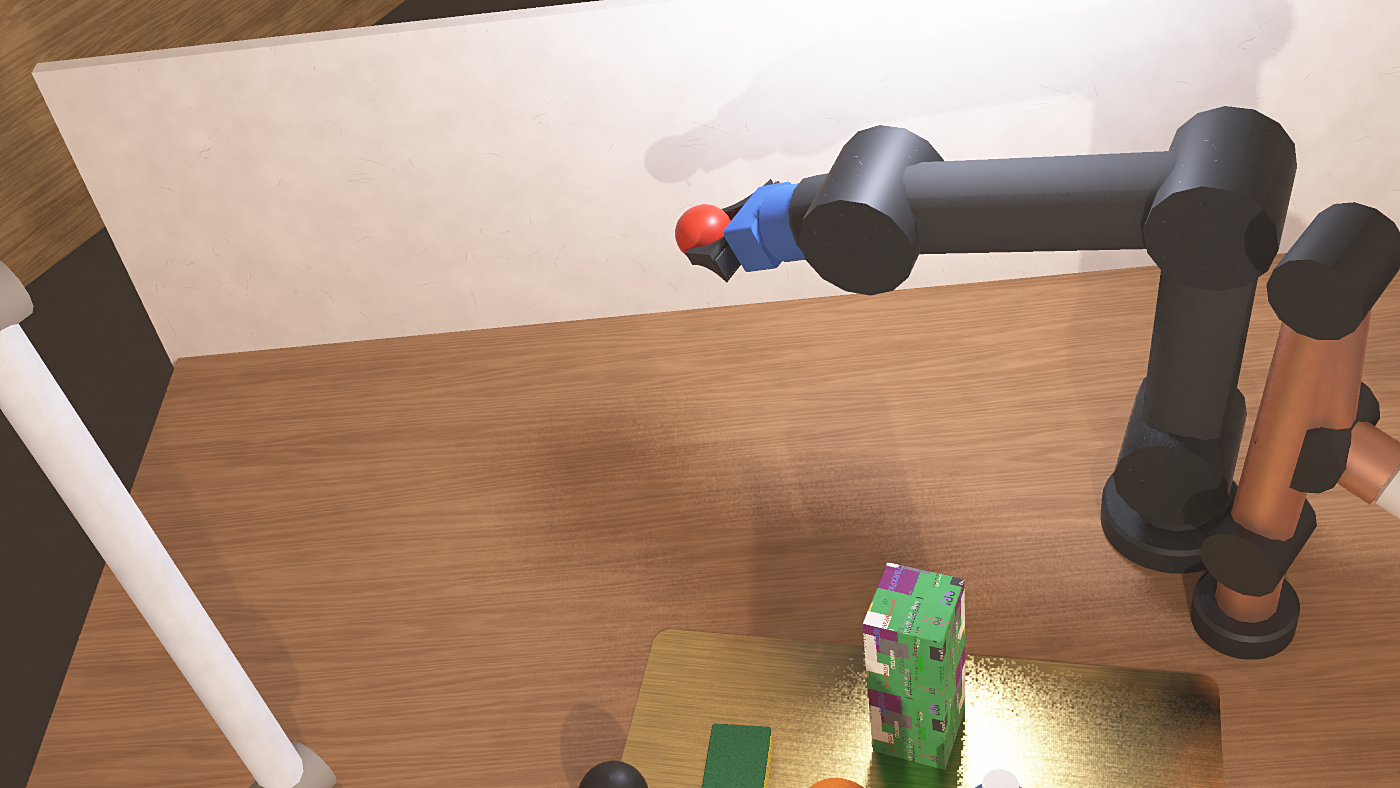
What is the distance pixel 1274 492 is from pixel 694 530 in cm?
61.7

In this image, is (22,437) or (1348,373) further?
(1348,373)

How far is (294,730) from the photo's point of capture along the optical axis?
1.579m

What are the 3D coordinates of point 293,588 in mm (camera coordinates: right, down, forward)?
(-447, 214, 1718)

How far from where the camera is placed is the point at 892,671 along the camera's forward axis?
1375 millimetres

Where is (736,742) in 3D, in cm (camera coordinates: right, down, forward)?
(3.4, 32.9, 147.1)

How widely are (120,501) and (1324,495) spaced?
1.185 m

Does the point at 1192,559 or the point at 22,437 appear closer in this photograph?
the point at 22,437

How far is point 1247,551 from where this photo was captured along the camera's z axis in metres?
1.409

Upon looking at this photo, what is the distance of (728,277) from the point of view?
5.052 feet

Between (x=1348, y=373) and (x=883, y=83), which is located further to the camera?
(x=883, y=83)

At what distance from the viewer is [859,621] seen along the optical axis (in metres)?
1.591

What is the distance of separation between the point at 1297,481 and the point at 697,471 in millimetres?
672

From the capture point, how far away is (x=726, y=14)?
1688mm

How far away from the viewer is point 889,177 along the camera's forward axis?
140.6cm

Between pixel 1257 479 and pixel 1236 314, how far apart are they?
0.483 feet

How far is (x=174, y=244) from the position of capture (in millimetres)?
1903
